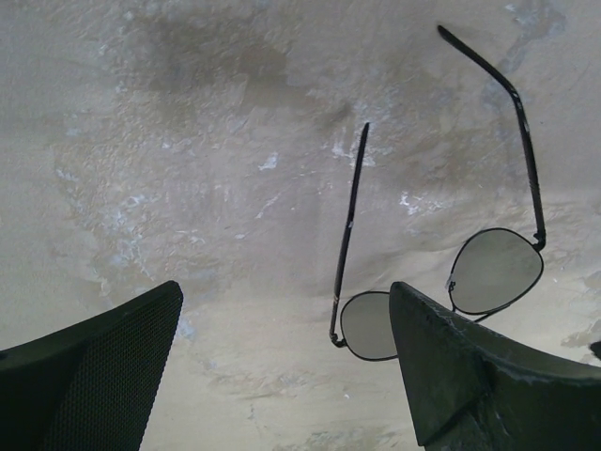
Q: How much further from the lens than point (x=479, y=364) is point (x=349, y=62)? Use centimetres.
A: 10.5 centimetres
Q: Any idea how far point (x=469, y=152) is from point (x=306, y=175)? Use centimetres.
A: 10.0 centimetres
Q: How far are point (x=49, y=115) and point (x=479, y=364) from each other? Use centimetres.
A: 20.0 centimetres
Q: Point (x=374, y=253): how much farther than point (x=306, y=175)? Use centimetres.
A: 4.1 centimetres
